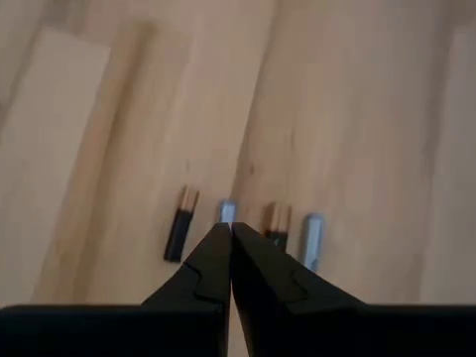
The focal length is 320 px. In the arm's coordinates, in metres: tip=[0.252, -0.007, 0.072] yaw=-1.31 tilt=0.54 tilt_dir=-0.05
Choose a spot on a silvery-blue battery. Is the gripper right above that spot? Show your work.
Silvery-blue battery: at (313, 221)
Where the gripper would land: (191, 237)
Offset right in the picture: about 0.076 m
Offset up in the picture: about 0.009 m
Picture right, in the arm's axes = (cos(yaw), sin(yaw)) = (cos(-1.31), sin(-1.31)) = (0.258, -0.966)
Picture up, in the arm's axes = (-sin(yaw), cos(yaw)) = (0.966, 0.258)
Move = offset right * picture right + offset up * picture up = 0.076 * (0.258, -0.966) + 0.009 * (0.966, 0.258) = (0.028, -0.071) m
Goal = tip + move = (0.252, -0.007) + (0.028, -0.071) = (0.280, -0.078) m
Distance to move = sqrt(0.028^2 + (-0.071)^2) = 0.076 m
Lined up (within 0.02 m)? 0.076 >= 0.02, so no
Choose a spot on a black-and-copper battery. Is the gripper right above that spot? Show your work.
Black-and-copper battery: at (188, 199)
Where the gripper would land: (191, 237)
Offset right in the picture: about -0.003 m
Offset up in the picture: about 0.021 m
Picture right, in the arm's axes = (cos(yaw), sin(yaw)) = (cos(-1.31), sin(-1.31)) = (0.258, -0.966)
Picture up, in the arm's axes = (-sin(yaw), cos(yaw)) = (0.966, 0.258)
Move = offset right * picture right + offset up * picture up = -0.003 * (0.258, -0.966) + 0.021 * (0.966, 0.258) = (0.020, 0.008) m
Goal = tip + move = (0.252, -0.007) + (0.020, 0.008) = (0.272, 0.001) m
Distance to move = sqrt(0.020^2 + 0.008^2) = 0.022 m
Lined up (within 0.02 m)? 0.022 >= 0.02, so no
